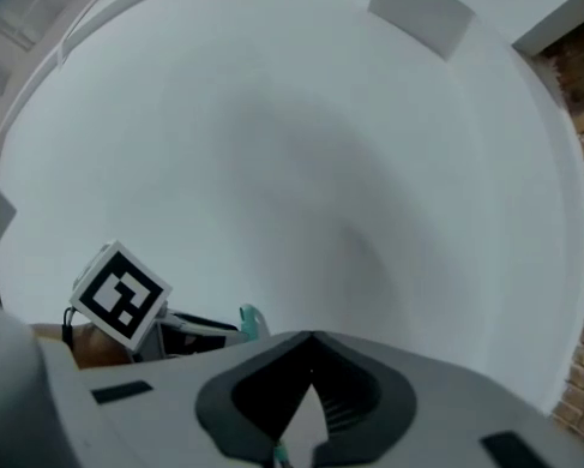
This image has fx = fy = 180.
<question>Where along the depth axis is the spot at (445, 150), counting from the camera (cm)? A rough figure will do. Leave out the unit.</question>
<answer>25</answer>
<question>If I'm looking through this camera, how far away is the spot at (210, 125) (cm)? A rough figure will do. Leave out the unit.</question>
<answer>26</answer>
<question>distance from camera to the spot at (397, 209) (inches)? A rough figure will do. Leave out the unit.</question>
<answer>10</answer>
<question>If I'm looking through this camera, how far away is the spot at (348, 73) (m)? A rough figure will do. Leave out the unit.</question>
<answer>0.25</answer>
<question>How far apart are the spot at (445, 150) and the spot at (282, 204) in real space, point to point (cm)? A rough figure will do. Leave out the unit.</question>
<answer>31</answer>
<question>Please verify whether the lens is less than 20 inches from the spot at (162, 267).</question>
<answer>yes</answer>
